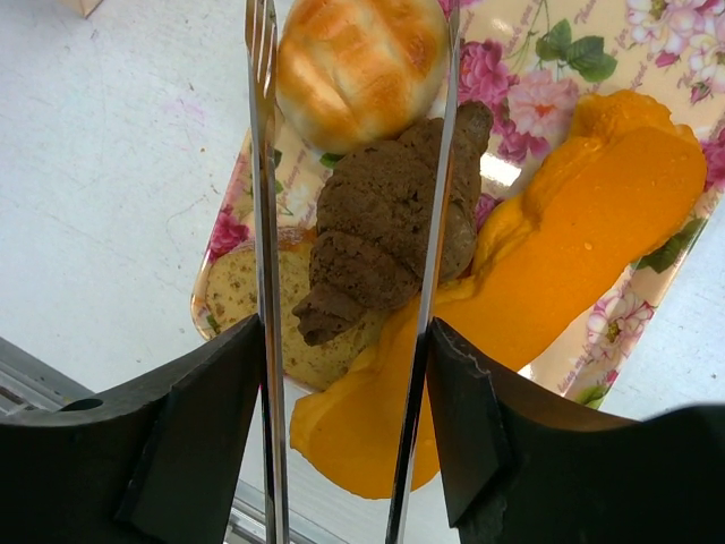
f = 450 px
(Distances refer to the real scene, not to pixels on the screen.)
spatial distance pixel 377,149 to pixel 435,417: 11.1 centimetres.
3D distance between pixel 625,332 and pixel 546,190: 8.5 centimetres.
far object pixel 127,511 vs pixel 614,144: Pixel 614,144.
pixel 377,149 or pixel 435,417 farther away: Pixel 377,149.
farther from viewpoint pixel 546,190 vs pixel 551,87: Pixel 551,87.
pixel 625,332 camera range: 21.0 centimetres.
